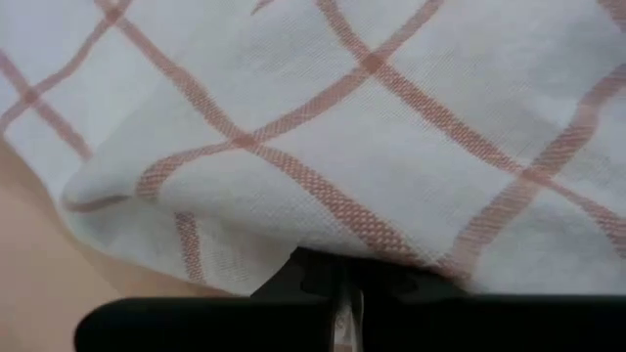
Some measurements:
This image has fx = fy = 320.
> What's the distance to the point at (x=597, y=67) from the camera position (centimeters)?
approximately 10.7 cm
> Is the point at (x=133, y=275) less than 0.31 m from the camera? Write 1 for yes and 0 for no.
1
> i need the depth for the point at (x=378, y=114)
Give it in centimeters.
approximately 11.0 cm
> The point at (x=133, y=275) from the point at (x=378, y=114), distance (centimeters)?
approximately 12.7 cm
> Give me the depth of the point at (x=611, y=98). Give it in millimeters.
approximately 105 mm
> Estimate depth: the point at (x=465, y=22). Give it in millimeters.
approximately 112 mm
